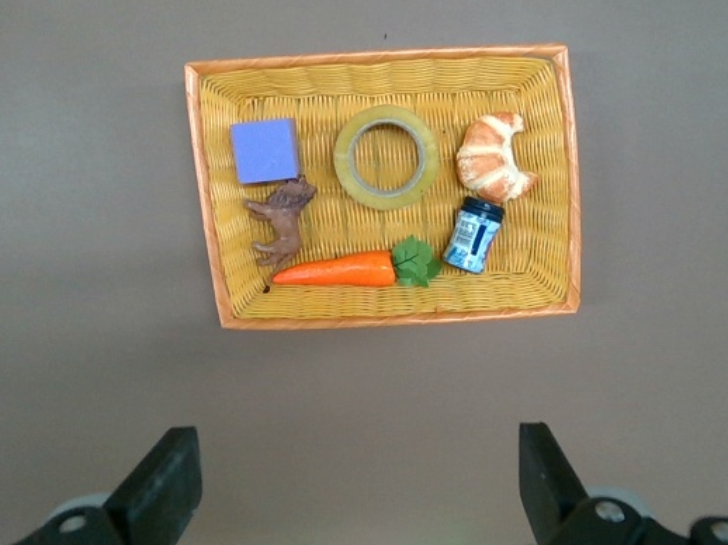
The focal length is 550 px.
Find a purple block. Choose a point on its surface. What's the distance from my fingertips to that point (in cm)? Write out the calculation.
Where the fingertips would meet: at (360, 433), depth ≈ 16.4 cm
Purple block: at (263, 145), depth ≈ 55.4 cm
Forward = object depth − fingertip depth = 55.4 − 16.4 = 39.0 cm
Right of the fingertips ≈ -12.5 cm
Down from the fingertips ≈ -15.1 cm
Distance = √(forward² + right² + down²) = √(39.0² + (-12.5)² + (-15.1)²) = 43.6 cm
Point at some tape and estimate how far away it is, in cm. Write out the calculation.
Location: (385, 114)
Opposite edges: (349, 121), (422, 195)
Span in pixels = √((422 − 349)² + (195 − 121)²) = 104 px
True span ≈ 11.5 cm
Distance from the camera = focal length × true span / span in pixels = 550 × 11.5 / 104 = 60.8 cm
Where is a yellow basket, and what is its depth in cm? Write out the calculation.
Location: (451, 86)
Opposite edges: (201, 197), (578, 178)
Span in pixels = √((578 − 201)² + (197 − 178)²) = 377 px
True span ≈ 39.3 cm
Distance from the camera = focal length × true span / span in pixels = 550 × 39.3 / 377 = 57.3 cm
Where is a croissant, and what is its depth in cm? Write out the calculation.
Location: (488, 170)
Opposite edges: (483, 117), (504, 201)
Span in pixels = √((504 − 483)² + (201 − 117)²) = 87 px
True span ≈ 9.4 cm
Distance from the camera = focal length × true span / span in pixels = 550 × 9.4 / 87 = 59.4 cm
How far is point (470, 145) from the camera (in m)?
0.589
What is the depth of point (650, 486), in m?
0.687
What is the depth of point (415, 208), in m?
0.633
